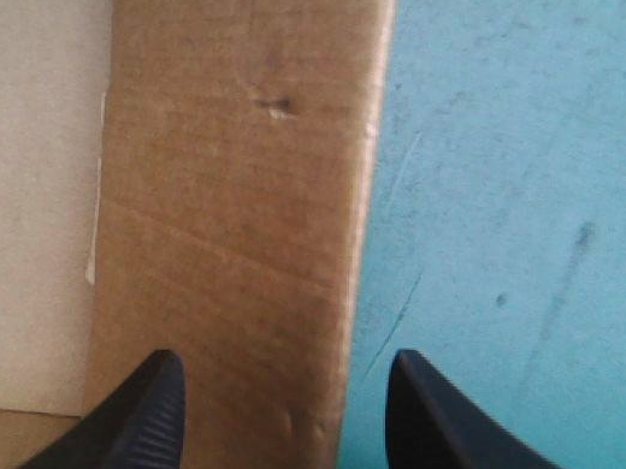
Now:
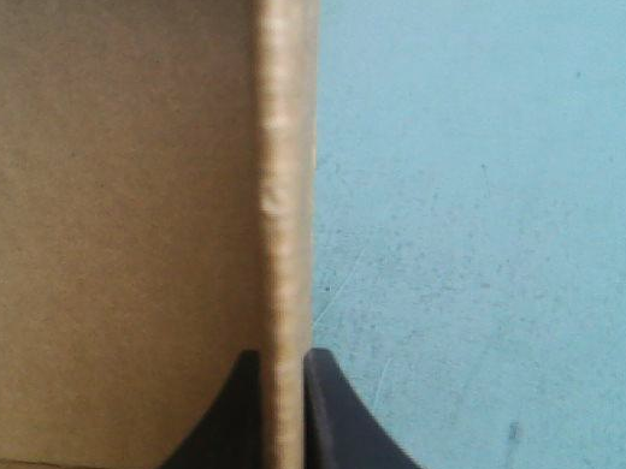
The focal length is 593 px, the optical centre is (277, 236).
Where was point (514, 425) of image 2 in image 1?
[587, 226]
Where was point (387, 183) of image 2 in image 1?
out of view
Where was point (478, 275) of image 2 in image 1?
[572, 2]
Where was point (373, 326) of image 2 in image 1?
[399, 86]
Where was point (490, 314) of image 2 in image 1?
[581, 66]
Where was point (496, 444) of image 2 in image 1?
[557, 252]
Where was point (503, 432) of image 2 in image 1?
[570, 236]
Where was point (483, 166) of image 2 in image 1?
out of view
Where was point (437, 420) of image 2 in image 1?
[479, 220]
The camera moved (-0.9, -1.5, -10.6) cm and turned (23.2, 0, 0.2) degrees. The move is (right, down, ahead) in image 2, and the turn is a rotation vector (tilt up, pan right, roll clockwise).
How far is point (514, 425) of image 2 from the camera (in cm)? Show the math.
In image 1: (587, 226)
Lens distortion: small
Corrected for the turn = (587, 226) rotated by (-23.2, 0, -0.2) degrees = (612, 477)
Parallax in x = 612 - 514 = 98 px
Pixels from centre = 612 - 277 = 335 px
Depth = (focal length * move right - pixels from centre * move ahead) / parallax = (593 * (-0.9) - 335 * (-10.6)) / 98 = (-533.7 - (-3551)) / 98 = 3017.3 / 98 = 30.8 cm
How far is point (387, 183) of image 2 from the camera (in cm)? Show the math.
In image 1: out of view, so can't triangulate
Depth: about 33.9 cm
